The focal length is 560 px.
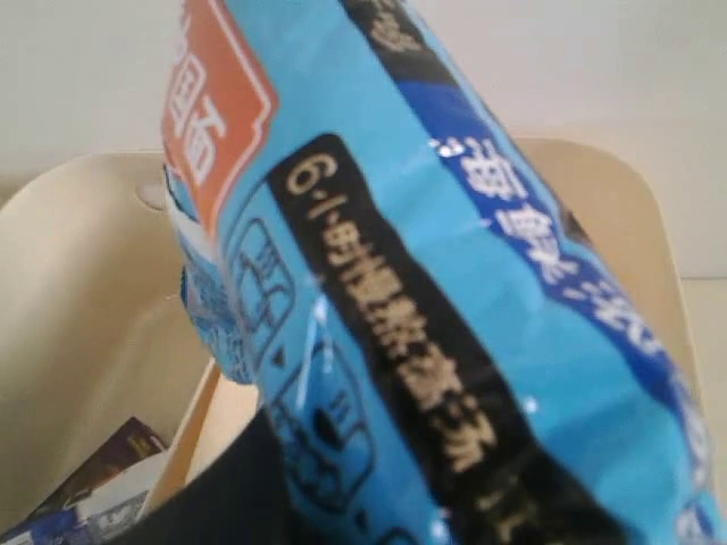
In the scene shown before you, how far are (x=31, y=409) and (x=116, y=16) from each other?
0.25 metres

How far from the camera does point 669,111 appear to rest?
0.28m

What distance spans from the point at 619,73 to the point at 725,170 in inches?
3.80

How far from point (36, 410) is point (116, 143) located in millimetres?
178

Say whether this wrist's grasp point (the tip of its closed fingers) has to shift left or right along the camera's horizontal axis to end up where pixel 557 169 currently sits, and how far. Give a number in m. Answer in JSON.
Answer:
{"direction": "right", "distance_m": 0.100}

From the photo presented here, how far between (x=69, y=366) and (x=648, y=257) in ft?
1.18

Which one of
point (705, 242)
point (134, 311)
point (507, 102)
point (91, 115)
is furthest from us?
point (134, 311)

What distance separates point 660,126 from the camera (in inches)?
11.41

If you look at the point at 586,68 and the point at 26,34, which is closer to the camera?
the point at 586,68

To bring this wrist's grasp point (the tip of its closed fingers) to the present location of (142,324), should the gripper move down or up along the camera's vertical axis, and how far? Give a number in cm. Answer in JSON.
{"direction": "down", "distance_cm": 2.6}

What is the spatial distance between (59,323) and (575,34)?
0.35 metres

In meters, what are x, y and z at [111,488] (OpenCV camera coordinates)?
(-0.129, 0.124, 0.292)

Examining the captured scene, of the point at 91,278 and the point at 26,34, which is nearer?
the point at 26,34

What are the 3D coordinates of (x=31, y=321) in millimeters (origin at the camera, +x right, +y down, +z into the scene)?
(-205, 45, 351)

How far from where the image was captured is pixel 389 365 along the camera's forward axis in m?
0.06

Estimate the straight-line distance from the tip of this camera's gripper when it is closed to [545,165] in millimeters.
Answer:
208

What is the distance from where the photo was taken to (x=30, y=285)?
35.0 cm

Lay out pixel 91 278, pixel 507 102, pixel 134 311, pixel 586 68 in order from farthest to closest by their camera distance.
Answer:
1. pixel 134 311
2. pixel 91 278
3. pixel 507 102
4. pixel 586 68

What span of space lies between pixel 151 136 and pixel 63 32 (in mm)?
74

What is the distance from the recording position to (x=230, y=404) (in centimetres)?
22.8

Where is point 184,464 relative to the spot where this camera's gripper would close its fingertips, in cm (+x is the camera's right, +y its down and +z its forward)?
(-6.9, 5.3, 10.2)

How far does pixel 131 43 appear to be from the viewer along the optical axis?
288mm

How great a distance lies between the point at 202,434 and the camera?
21.8cm

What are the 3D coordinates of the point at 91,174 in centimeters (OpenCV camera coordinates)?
(-17.4, -4.8, 36.3)

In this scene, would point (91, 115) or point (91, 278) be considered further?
point (91, 278)

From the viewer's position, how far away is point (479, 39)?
261 millimetres

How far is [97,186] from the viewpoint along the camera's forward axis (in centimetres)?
37.0
